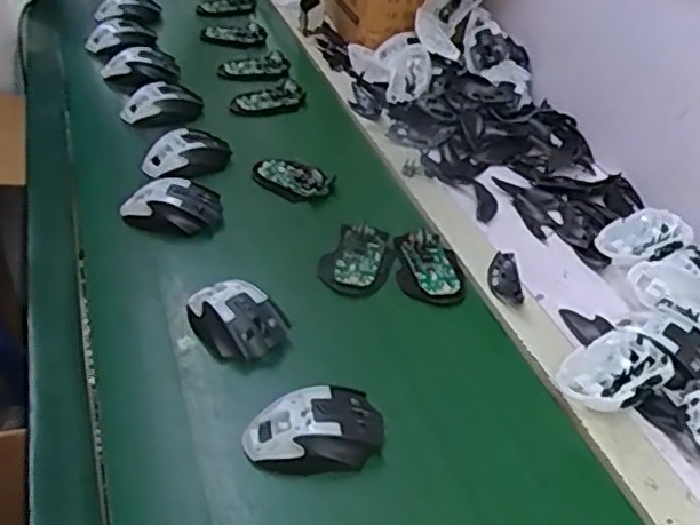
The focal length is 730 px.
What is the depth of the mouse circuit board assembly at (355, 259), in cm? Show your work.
Edges: (319, 261), (392, 261)
Real size: about 8.2 cm
Size in pixels = 392 - 319 = 73 px
Distance from the camera = focal length * real size / size in pixels = 730 * 8.2 / 73 = 82.0 cm
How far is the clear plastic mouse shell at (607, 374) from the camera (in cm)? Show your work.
Edges: (567, 398), (659, 347)
Real size: about 10.0 cm
Size in pixels = sqrt((659 - 567)^2 + (398 - 347)^2) = 105 px
Distance from the camera = focal length * real size / size in pixels = 730 * 10.0 / 105 = 69.5 cm
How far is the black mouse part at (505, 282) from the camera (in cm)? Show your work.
Edges: (499, 251), (511, 306)
Real size: about 6.3 cm
Size in pixels = sqrt((511 - 499)^2 + (306 - 251)^2) = 56 px
Distance from the camera = focal length * real size / size in pixels = 730 * 6.3 / 56 = 82.1 cm
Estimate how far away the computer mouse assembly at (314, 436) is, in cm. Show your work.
Edges: (241, 436), (384, 425)
Real size: about 12.0 cm
Size in pixels = sqrt((384 - 241)^2 + (436 - 425)^2) = 143 px
Distance from the camera = focal length * real size / size in pixels = 730 * 12.0 / 143 = 61.3 cm
